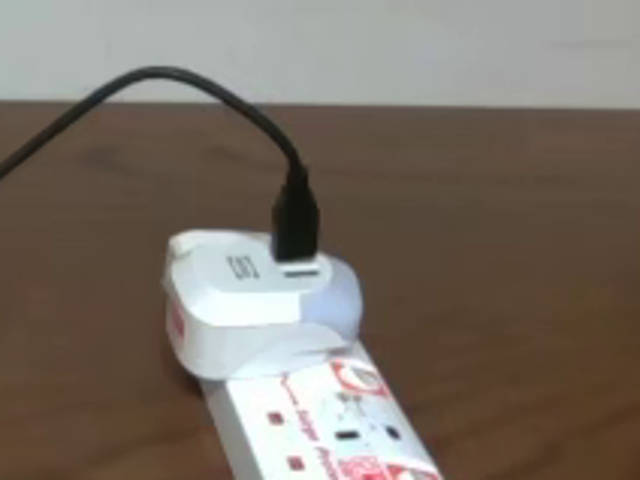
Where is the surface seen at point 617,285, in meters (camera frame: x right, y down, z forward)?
(0.145, 0.023, 0.524)

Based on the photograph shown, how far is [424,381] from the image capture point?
1.383 feet

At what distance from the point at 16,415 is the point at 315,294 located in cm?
12.0

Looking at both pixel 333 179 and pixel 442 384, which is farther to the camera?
pixel 333 179

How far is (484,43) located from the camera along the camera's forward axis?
0.677m

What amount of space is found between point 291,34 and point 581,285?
0.239m

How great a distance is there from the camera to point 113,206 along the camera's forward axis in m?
0.503

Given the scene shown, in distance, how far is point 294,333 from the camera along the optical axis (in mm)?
359

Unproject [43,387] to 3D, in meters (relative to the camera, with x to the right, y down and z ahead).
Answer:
(-0.108, 0.058, 0.370)

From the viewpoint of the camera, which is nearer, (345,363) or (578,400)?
(345,363)

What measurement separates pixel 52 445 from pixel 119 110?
31.2 cm

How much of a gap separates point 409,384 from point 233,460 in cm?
9.9

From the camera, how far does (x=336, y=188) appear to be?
1.842ft

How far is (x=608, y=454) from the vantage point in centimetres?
40.4

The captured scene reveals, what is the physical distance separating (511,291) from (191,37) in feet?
0.828

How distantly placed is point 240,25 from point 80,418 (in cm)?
32.5

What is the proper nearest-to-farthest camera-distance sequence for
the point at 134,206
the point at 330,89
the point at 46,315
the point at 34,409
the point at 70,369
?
the point at 34,409, the point at 70,369, the point at 46,315, the point at 134,206, the point at 330,89

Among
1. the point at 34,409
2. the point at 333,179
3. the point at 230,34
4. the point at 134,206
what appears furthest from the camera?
the point at 230,34

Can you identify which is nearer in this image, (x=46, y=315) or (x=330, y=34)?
(x=46, y=315)

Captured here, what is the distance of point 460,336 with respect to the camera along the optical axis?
0.456 m

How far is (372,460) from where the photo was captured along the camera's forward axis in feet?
1.098

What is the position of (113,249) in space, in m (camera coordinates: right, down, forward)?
(-0.101, 0.004, 0.468)

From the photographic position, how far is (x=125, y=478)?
1.113 ft
